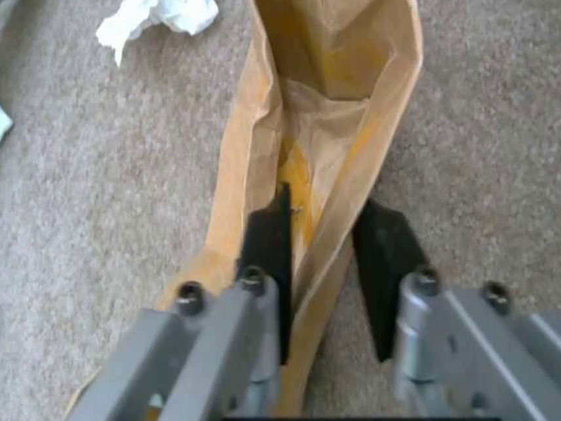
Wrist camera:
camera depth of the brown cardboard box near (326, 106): 167 millimeters.
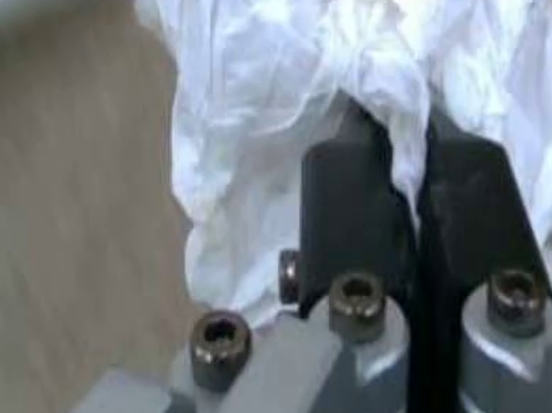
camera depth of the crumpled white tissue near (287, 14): 132 millimeters.
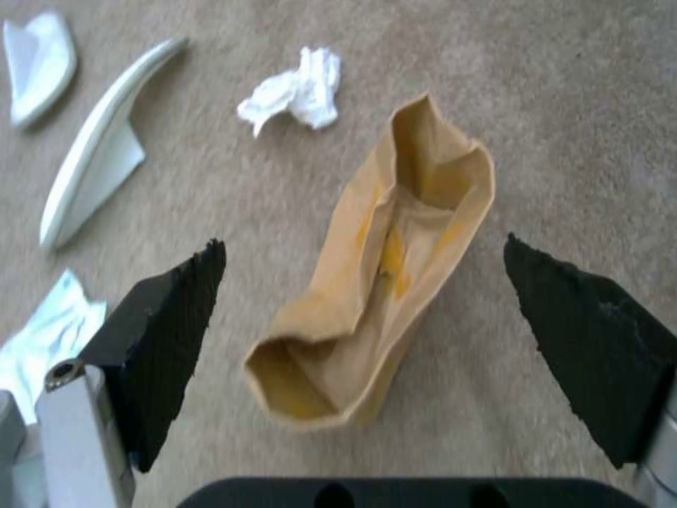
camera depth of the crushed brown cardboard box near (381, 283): 248 millimeters.
